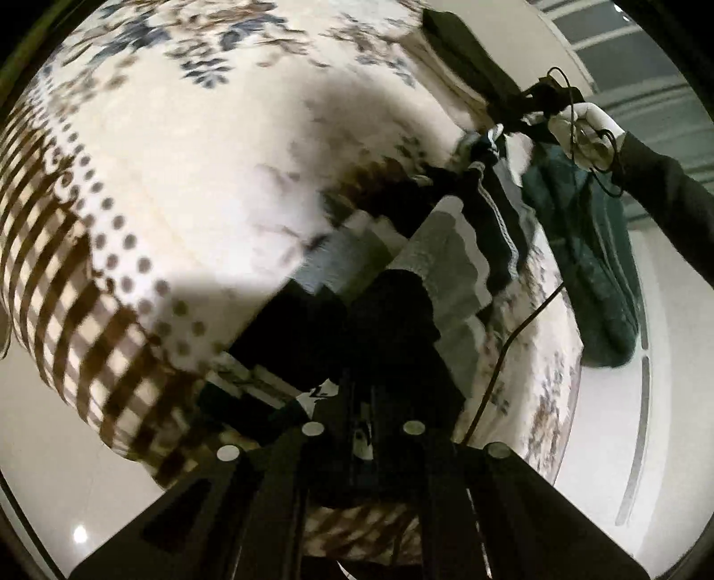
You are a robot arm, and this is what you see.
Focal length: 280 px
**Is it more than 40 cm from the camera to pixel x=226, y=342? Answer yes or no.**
No.

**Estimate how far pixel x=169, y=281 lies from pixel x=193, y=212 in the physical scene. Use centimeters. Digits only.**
5.3

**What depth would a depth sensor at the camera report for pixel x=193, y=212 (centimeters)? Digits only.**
16.1

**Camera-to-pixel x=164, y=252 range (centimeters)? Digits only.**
14.7

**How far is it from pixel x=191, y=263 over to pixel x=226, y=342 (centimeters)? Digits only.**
6.1

